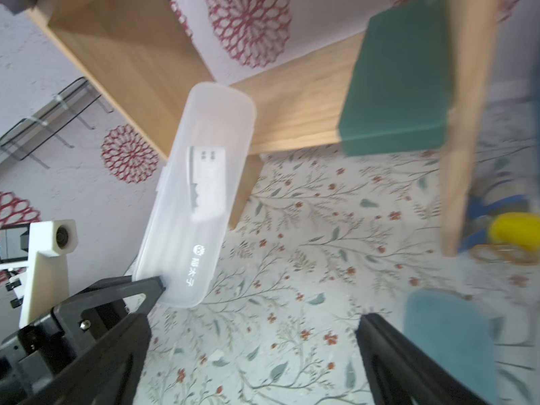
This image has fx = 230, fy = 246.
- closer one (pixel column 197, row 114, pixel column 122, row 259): Pixel column 197, row 114.
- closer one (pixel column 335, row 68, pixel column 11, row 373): Pixel column 11, row 373.
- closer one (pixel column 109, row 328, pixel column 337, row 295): Pixel column 109, row 328.
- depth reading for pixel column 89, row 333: 0.192 m.
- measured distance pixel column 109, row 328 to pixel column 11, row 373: 0.078 m.
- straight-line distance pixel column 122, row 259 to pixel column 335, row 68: 0.748 m.
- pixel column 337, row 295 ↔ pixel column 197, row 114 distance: 0.298 m.
